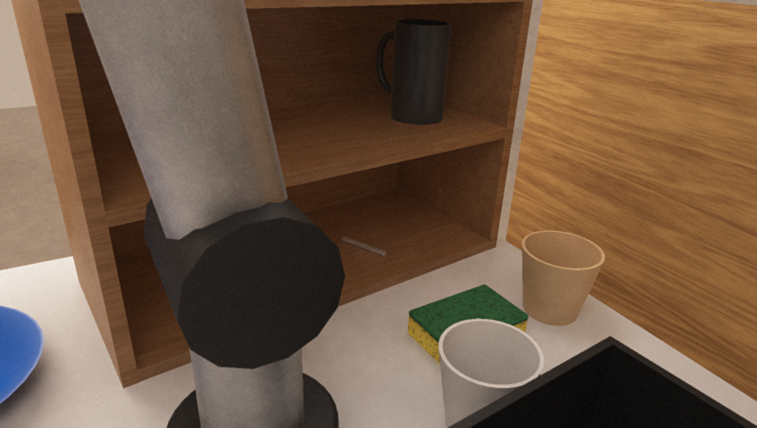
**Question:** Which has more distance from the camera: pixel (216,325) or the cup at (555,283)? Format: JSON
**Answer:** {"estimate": "cup at (555,283)"}

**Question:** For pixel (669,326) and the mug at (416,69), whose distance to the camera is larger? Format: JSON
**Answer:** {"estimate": "pixel (669,326)"}

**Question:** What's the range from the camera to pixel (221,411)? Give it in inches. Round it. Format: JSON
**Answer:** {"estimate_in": 14}

